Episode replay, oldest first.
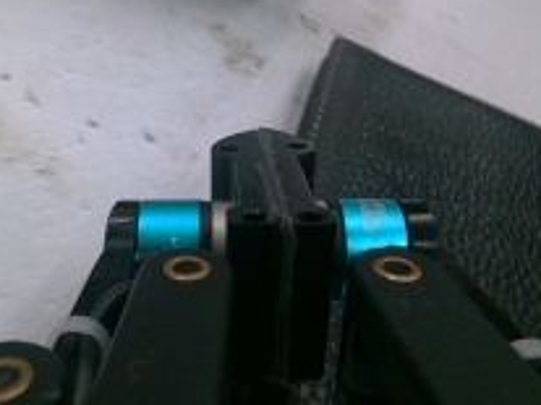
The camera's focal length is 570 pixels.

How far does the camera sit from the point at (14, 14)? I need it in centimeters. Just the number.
14.6
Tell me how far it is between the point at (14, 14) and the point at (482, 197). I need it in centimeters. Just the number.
13.0
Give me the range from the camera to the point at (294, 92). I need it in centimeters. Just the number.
16.5
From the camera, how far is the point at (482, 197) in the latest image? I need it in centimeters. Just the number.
14.0
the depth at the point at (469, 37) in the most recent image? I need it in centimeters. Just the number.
20.9
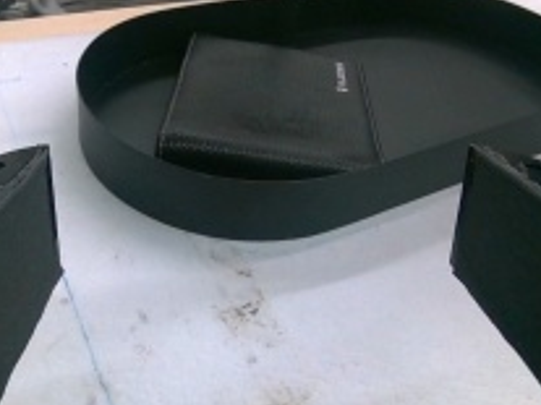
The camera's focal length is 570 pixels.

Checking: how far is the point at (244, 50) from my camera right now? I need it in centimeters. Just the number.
30.6
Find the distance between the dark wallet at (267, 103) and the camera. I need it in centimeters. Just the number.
27.0
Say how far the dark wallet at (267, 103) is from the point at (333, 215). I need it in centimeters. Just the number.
7.2
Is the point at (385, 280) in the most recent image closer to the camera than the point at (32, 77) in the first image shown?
no
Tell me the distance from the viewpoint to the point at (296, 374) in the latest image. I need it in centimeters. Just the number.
18.2
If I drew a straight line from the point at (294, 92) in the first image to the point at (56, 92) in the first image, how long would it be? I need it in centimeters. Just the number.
6.7
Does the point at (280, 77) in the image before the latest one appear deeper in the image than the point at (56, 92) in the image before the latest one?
yes
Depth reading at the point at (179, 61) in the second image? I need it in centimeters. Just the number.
31.5
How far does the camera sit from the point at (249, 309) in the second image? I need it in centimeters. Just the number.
19.8
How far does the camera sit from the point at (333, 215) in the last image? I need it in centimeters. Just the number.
22.8
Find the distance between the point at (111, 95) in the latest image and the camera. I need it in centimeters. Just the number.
28.0
